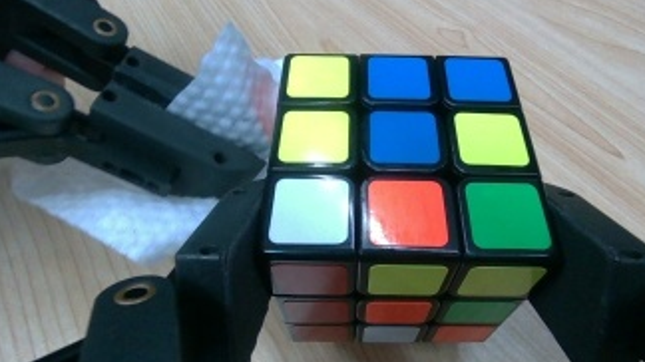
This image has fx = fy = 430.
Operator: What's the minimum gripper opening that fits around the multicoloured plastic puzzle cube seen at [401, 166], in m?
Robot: 0.048
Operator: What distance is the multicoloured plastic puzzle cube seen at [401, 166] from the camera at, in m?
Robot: 0.079
